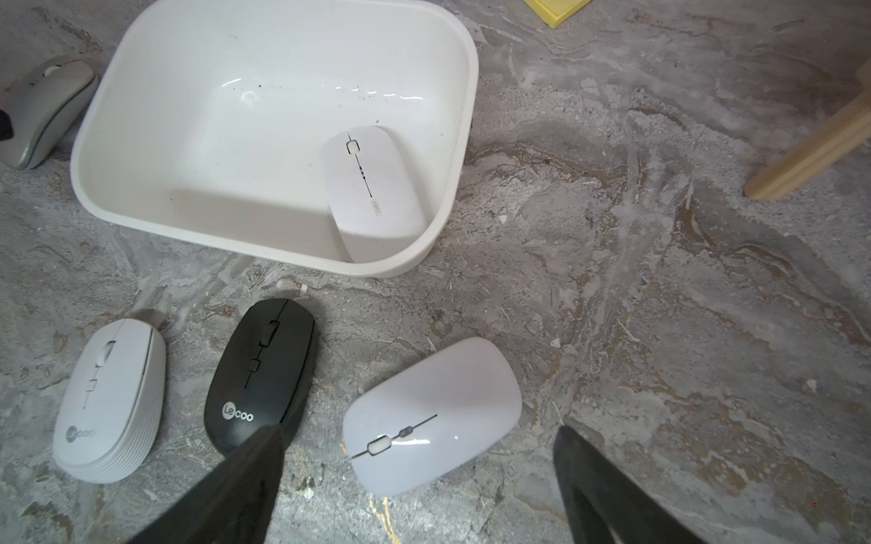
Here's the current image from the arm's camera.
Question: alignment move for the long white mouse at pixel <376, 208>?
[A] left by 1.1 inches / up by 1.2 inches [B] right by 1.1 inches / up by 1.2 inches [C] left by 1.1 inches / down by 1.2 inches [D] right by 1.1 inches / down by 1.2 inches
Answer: A

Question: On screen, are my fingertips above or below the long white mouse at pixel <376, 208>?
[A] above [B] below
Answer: B

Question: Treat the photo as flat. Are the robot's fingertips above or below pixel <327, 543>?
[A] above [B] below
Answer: A

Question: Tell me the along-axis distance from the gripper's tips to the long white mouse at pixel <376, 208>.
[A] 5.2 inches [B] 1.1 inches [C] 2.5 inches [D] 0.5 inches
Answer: A

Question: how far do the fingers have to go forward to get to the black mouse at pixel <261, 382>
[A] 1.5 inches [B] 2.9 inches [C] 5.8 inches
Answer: B

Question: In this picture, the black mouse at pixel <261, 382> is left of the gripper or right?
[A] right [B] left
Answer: B

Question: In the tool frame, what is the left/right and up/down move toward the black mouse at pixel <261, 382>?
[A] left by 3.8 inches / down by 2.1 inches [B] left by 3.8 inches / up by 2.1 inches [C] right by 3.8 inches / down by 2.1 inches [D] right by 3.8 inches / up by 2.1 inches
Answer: A

